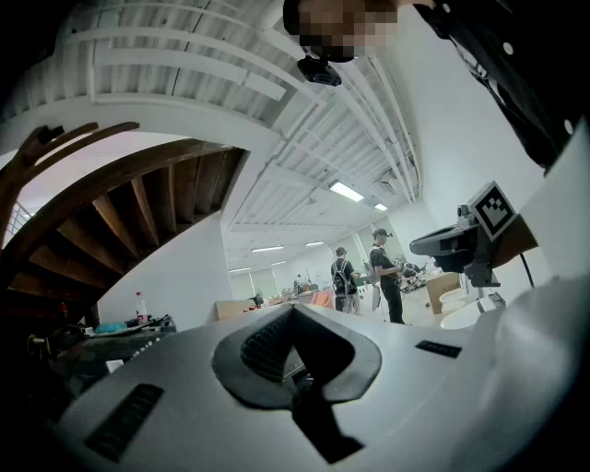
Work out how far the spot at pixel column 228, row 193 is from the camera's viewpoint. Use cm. 187.2 cm.
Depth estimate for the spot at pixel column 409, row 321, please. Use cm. 169.3 cm.
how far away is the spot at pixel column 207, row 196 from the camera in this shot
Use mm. 1678 mm.
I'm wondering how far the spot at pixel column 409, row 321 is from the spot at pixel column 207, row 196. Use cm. 364.9 cm.
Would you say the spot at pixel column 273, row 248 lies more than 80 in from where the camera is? Yes.
